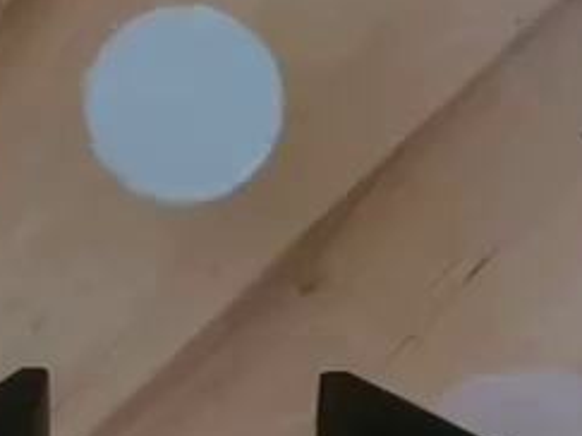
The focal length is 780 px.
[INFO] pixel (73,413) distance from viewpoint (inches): 6.8
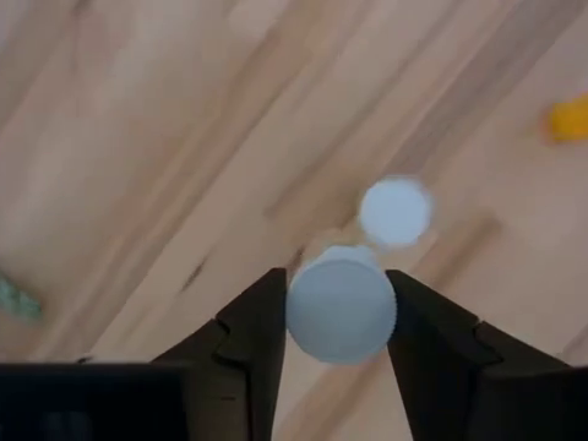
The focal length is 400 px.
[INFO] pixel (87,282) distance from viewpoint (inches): 8.6
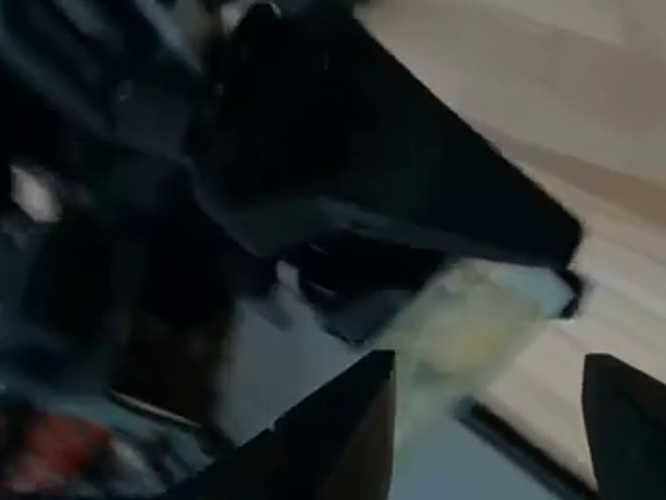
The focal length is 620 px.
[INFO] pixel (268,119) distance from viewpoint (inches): 5.5
